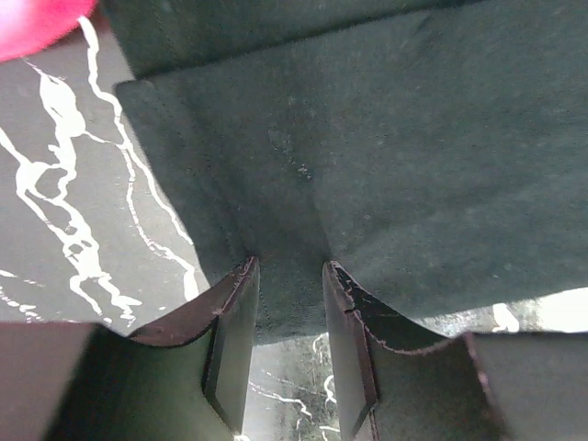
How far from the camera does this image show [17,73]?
0.12 meters

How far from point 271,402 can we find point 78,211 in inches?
6.17

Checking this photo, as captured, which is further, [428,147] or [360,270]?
[360,270]

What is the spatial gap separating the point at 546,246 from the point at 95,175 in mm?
188

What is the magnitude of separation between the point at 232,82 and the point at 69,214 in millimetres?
92

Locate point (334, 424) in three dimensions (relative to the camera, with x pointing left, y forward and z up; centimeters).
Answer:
(-2.6, 23.3, -13.1)

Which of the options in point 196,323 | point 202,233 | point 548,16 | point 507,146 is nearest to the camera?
point 196,323

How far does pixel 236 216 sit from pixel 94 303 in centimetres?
9.4

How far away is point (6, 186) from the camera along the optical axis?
0.14m

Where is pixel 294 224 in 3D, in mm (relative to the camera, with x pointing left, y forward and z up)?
(0, 150, 0)

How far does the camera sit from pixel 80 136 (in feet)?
0.44

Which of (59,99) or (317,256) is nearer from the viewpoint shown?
(59,99)

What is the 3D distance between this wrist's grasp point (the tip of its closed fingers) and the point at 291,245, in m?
0.01

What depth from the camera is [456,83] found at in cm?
12.0

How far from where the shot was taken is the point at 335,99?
124 millimetres

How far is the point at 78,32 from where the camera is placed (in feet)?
0.38

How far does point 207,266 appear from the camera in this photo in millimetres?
161

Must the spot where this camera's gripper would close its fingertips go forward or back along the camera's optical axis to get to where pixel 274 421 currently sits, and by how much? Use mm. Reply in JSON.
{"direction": "forward", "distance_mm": 84}

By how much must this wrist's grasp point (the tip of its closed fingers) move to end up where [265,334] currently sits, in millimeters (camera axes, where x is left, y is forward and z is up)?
(13, 32, -37)

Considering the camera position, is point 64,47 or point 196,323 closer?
point 196,323

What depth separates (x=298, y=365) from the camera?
0.20 meters

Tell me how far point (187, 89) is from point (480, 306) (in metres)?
0.15

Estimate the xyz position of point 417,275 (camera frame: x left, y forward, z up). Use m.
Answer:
(-0.055, 0.161, -0.023)

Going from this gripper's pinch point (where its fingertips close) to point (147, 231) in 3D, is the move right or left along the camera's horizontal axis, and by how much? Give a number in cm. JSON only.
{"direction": "left", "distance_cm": 6.2}

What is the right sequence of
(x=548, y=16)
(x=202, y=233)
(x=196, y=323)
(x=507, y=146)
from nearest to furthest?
(x=196, y=323) < (x=548, y=16) < (x=507, y=146) < (x=202, y=233)

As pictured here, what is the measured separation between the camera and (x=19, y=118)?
0.427 ft
